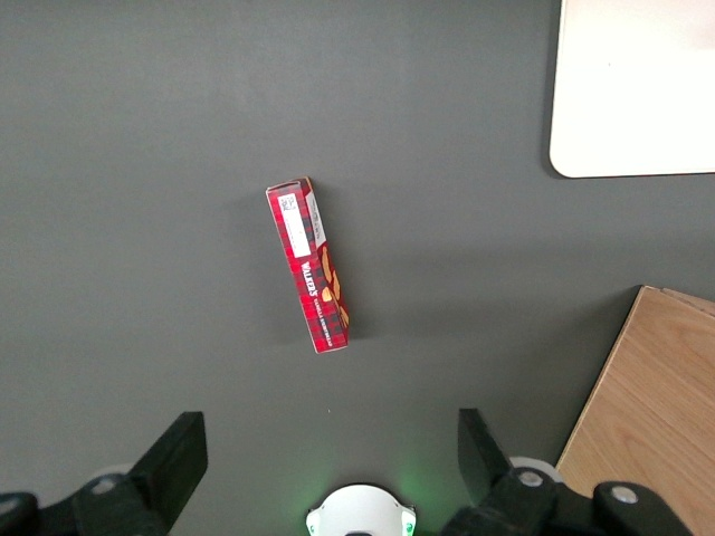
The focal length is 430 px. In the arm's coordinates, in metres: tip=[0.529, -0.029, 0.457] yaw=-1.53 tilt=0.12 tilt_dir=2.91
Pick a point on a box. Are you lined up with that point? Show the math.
Box: pixel (310, 267)
Spot straight below the gripper: (359, 221)
Error right in the image: about -0.060 m
Error up in the image: about -0.043 m
Image right, in the arm's axes = (cos(yaw), sin(yaw)) = (cos(-1.53), sin(-1.53)) = (0.041, -0.999)
Image up, in the arm's axes = (-sin(yaw), cos(yaw)) = (0.999, 0.041)
Move = error right * image right + error up * image up = -0.060 * (0.041, -0.999) + (-0.043) * (0.999, 0.041) = (-0.045, 0.058) m
Target = tip + move = (0.529, -0.029) + (-0.045, 0.058) = (0.484, 0.029) m
Distance to move = sqrt((-0.045)^2 + 0.058^2) = 0.073 m
Lined up (within 0.02 m)? 0.073 >= 0.02, so no
